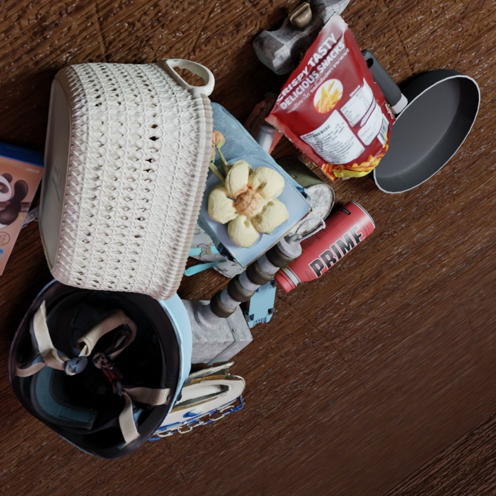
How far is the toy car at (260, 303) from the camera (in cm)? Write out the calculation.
Edge pixels: (273, 278), (249, 327)
Actual size ≈ 9.1 cm
Apparent size = √((273 - 249)² + (327 - 278)²) = 55 px
Focal length ≈ 630 px
Distance = focal length · actual size / apparent size = 630 · 9.1 / 55 = 104.2 cm
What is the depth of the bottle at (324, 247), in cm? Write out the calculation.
Edge pixels: (278, 285), (366, 210)
Actual size ≈ 18.4 cm
Apparent size = √((366 - 278)² + (285 - 210)²) = 116 px
Distance = focal length · actual size / apparent size = 630 · 18.4 / 116 = 99.9 cm
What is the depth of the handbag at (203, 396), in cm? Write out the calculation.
Edge pixels: (148, 439), (243, 401)
Actual size ≈ 16.9 cm
Apparent size = √((243 - 148)² + (439 - 401)²) = 102 px
Distance = focal length · actual size / apparent size = 630 · 16.9 / 102 = 104.4 cm
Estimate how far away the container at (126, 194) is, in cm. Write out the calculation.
Edge pixels: (126, 63), (126, 291)
Actual size ≈ 23.6 cm
Apparent size = 291 - 63 = 228 px
Distance = focal length · actual size / apparent size = 630 · 23.6 / 228 = 65.2 cm
